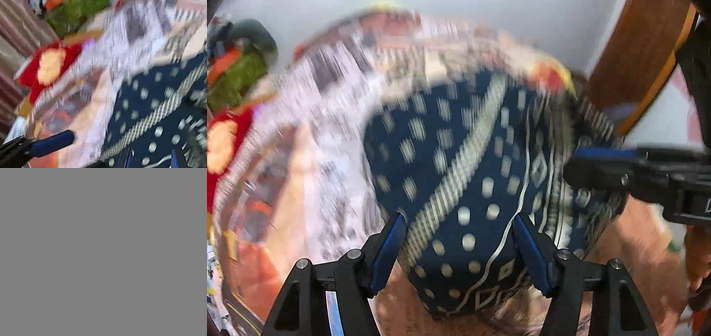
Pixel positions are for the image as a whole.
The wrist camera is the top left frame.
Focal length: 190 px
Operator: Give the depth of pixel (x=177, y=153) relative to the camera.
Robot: 9.8 centimeters.
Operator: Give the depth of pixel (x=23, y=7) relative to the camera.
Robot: 168.5 centimeters.
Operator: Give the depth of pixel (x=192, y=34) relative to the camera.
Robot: 33.8 centimeters.
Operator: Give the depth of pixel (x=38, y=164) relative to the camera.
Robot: 43.0 centimeters.
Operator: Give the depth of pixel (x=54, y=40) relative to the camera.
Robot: 186.4 centimeters.
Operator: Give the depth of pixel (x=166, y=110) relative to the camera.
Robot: 18.8 centimeters.
